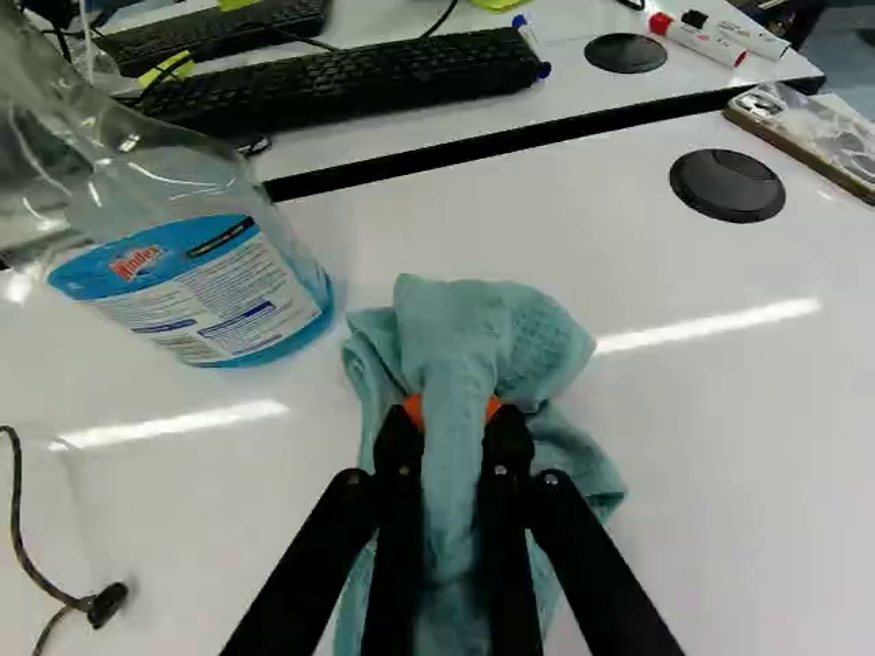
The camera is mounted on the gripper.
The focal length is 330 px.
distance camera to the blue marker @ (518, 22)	389 mm
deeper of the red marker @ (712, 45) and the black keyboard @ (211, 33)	the black keyboard
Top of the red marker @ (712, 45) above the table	24 mm
